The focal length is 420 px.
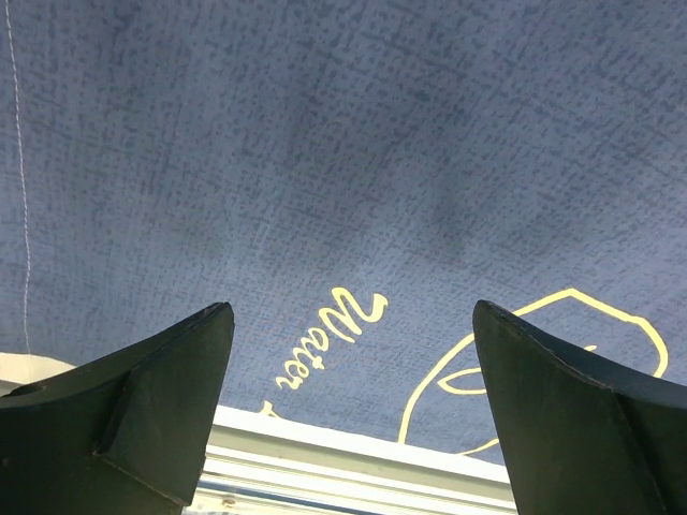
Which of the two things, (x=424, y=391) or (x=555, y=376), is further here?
(x=424, y=391)

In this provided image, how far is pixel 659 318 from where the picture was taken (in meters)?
0.18

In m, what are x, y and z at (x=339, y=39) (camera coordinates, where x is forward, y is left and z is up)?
(0.111, 0.002, 0.058)

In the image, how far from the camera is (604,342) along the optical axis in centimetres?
19.4

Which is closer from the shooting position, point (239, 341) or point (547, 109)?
point (547, 109)

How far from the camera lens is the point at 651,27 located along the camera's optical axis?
0.11 m

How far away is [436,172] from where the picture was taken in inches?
5.38

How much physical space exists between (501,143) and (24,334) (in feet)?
0.74

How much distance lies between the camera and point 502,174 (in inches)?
5.37

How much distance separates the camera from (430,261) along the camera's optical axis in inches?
6.39

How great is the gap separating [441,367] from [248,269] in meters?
0.11

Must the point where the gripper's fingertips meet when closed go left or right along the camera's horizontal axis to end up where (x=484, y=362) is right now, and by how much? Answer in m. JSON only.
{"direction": "right", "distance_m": 0.044}

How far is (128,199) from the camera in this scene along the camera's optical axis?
145 millimetres

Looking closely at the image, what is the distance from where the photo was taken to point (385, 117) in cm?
12.5

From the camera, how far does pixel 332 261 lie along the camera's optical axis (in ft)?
0.54

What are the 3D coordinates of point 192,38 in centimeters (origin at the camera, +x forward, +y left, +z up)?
(11.1, 4.2, 5.9)

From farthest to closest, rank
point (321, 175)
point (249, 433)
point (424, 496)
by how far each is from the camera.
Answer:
point (424, 496)
point (249, 433)
point (321, 175)

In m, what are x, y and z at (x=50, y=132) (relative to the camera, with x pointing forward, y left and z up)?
(0.129, 0.093, 0.039)

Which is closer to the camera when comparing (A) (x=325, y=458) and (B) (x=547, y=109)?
(B) (x=547, y=109)

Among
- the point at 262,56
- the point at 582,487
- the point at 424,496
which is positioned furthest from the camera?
the point at 424,496

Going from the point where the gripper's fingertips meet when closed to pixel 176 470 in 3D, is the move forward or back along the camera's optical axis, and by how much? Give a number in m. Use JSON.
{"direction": "back", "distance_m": 0.046}

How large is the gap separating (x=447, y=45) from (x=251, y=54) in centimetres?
5.3

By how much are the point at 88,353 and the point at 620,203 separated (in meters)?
0.24

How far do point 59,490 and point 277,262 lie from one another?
0.11 meters

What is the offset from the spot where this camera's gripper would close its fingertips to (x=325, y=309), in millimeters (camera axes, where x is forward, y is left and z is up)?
(34, 11, -3)

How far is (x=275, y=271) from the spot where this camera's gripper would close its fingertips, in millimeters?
38

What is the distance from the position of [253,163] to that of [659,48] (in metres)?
0.12
